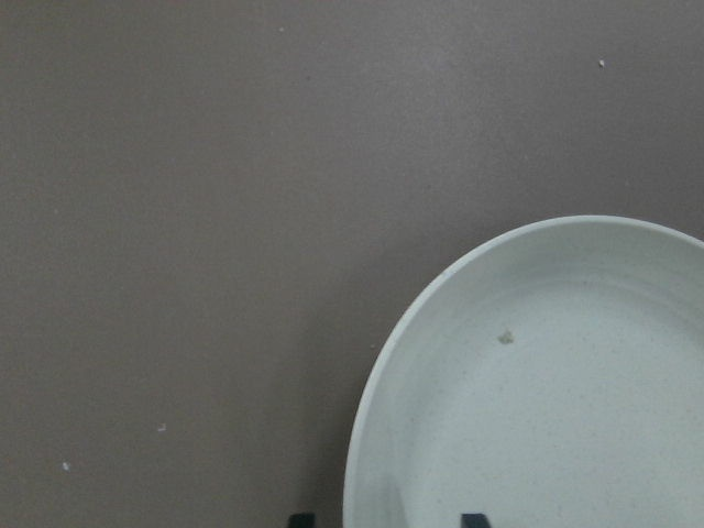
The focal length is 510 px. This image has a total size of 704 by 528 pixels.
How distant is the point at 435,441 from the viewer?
0.570ft

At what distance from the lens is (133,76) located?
20.6 cm

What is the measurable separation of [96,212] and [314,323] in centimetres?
8.9

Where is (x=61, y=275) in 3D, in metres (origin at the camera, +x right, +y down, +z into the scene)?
(-0.101, 0.003, 0.178)

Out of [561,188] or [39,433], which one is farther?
[561,188]

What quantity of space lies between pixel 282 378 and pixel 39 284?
0.090 m

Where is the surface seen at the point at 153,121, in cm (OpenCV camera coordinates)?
(-7.8, -5.7, 20.2)

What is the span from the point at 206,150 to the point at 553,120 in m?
0.154

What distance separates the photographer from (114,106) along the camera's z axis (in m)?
0.201

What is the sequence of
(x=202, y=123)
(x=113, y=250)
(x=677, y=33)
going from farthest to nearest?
(x=677, y=33)
(x=202, y=123)
(x=113, y=250)

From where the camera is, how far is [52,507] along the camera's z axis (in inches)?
6.14

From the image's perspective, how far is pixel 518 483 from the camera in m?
0.175

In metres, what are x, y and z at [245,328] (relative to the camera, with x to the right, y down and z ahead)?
(-0.038, 0.022, 0.182)

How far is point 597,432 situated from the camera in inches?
7.34

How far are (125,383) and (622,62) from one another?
26.4cm

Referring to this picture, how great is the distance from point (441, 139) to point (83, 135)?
144 mm

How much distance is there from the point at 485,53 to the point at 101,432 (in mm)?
223

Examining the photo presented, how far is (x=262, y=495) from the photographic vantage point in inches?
6.55

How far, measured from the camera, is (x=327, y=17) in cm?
23.1

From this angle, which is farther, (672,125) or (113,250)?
(672,125)

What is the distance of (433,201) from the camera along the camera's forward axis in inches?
8.29

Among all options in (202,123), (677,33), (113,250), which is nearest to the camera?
(113,250)

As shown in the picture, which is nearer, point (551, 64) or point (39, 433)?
point (39, 433)
